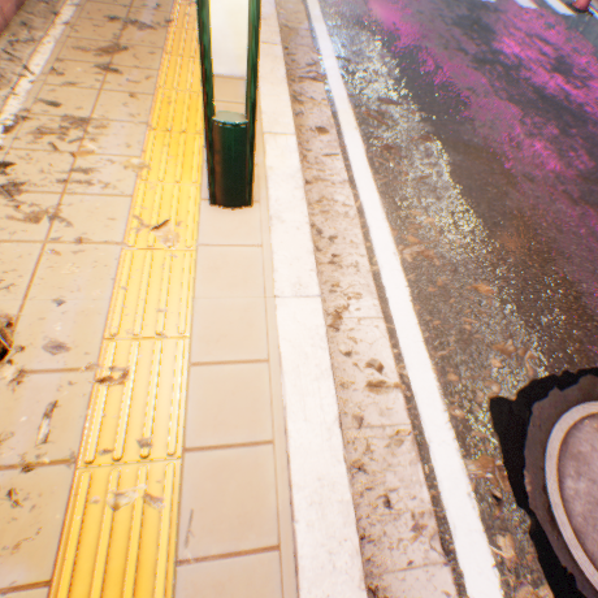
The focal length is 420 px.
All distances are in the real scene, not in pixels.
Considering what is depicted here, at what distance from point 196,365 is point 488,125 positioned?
3533 millimetres

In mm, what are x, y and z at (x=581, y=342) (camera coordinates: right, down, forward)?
(1695, 260, 2341)

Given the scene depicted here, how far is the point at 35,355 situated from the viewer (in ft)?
5.71

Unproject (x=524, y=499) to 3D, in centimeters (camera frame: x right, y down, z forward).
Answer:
(101, 89, 179)

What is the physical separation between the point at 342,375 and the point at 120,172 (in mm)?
1665

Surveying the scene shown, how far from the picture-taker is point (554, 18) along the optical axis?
6067 mm

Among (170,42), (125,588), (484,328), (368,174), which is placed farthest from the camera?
(170,42)

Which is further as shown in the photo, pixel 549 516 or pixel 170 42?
pixel 170 42

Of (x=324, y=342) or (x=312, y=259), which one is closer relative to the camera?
(x=324, y=342)

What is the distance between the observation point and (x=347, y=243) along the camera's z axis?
2.58 metres

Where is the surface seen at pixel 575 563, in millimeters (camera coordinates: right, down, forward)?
(1151, 1098, 1664)

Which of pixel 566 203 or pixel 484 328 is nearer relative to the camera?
pixel 484 328

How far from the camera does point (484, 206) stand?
9.84ft

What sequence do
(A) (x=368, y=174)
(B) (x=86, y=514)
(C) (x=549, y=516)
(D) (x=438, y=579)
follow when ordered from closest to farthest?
(B) (x=86, y=514), (D) (x=438, y=579), (C) (x=549, y=516), (A) (x=368, y=174)

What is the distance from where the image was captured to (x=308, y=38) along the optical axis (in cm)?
428

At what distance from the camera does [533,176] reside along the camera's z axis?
10.9 feet

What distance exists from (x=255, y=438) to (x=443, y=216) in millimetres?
2059

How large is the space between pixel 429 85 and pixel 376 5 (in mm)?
2002

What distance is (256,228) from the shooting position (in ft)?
7.49

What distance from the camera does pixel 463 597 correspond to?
157 cm

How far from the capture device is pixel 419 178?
3097mm

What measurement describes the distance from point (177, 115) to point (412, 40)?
11.1 ft

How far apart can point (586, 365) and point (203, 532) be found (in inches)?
84.8
